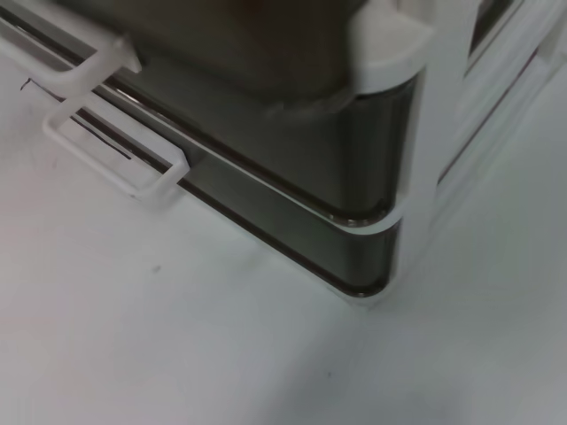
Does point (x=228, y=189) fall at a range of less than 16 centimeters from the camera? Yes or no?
no
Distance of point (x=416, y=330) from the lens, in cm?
31.1
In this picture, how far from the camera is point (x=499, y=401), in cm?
29.4
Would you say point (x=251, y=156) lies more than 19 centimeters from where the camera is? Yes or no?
yes
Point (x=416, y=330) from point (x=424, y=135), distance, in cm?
15.6
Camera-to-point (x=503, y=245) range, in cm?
32.3
